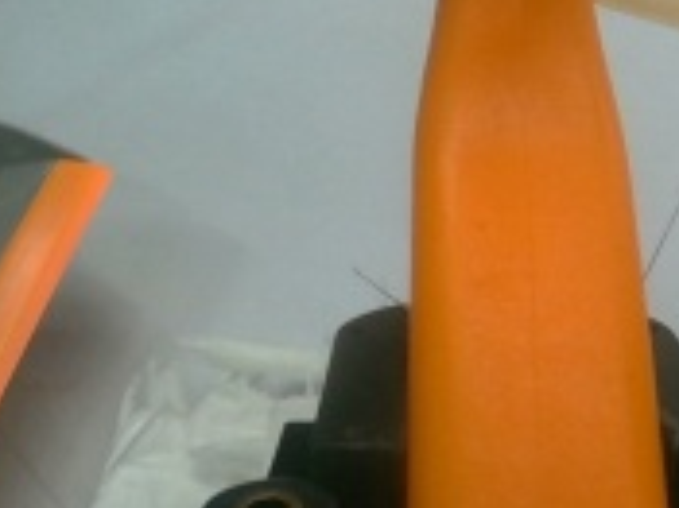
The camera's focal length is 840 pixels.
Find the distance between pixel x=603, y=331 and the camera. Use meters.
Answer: about 0.078 m
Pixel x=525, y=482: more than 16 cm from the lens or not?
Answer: no
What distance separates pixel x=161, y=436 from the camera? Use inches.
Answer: about 7.7 in
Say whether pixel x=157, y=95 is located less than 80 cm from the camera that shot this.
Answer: yes
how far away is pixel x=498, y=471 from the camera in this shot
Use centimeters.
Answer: about 7.2 cm
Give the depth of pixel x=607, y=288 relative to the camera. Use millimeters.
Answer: about 80 mm
